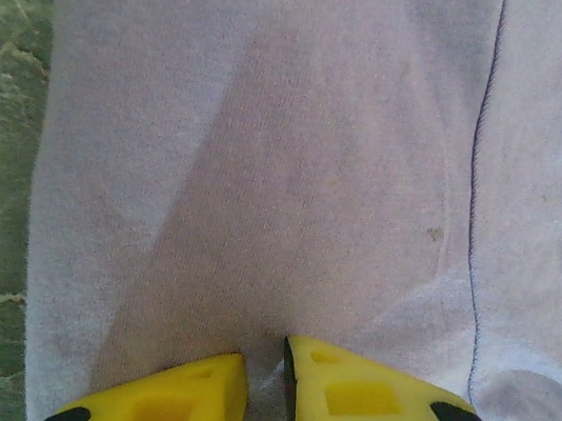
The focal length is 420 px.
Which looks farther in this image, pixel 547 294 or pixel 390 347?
pixel 547 294

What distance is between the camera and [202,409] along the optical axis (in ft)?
0.207

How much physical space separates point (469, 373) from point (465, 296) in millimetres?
27

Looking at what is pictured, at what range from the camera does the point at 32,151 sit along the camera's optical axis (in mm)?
63

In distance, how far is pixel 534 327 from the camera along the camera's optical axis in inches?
5.41

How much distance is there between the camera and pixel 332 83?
8.5cm

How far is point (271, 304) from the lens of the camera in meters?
0.089

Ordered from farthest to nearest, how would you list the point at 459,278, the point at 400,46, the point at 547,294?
the point at 547,294, the point at 459,278, the point at 400,46

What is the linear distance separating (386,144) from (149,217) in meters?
0.055

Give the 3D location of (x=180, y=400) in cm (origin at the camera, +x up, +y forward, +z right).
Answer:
(-3.2, 6.9, -1.7)

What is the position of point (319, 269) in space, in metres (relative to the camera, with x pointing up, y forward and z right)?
(-0.013, 0.093, 0.008)

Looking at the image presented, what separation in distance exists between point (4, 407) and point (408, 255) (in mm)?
91

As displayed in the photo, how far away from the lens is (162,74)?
0.070m

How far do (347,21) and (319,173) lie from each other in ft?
0.102

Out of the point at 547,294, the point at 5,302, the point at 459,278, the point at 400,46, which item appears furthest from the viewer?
the point at 547,294

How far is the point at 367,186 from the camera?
0.311 feet

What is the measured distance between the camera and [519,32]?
0.351ft

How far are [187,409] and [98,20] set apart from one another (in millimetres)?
65

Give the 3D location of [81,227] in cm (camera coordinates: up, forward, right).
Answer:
(-0.3, 6.8, -3.4)

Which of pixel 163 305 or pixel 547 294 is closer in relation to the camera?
pixel 163 305

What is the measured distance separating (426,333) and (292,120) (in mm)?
68

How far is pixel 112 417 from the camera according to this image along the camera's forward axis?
6.1 cm

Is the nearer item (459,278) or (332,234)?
(332,234)
